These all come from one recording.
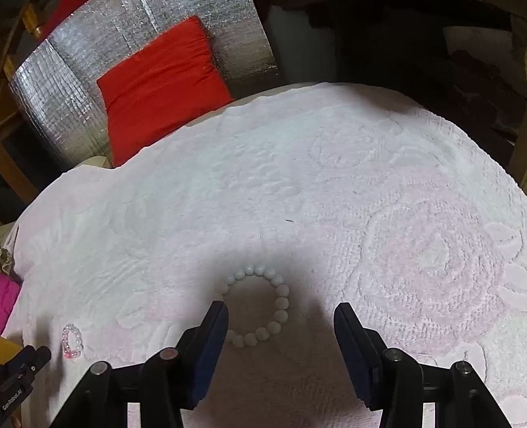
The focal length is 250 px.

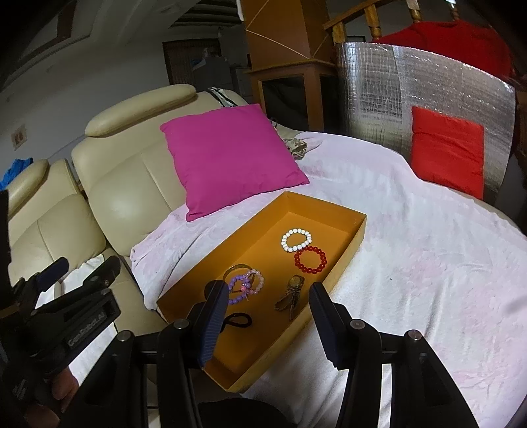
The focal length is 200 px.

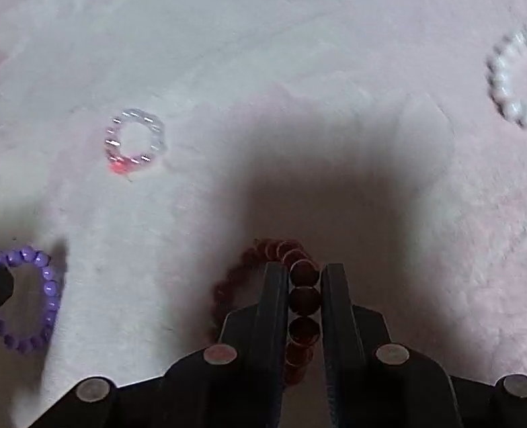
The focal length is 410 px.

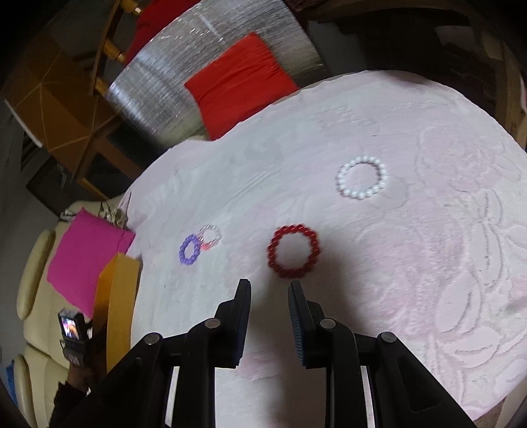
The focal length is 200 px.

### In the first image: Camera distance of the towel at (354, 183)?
0.222 m.

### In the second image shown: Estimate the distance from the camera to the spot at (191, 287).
0.342 m.

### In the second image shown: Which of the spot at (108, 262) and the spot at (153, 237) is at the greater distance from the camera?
The spot at (153, 237).

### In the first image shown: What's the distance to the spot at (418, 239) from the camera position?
0.162 m.

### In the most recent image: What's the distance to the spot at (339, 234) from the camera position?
0.195 m.

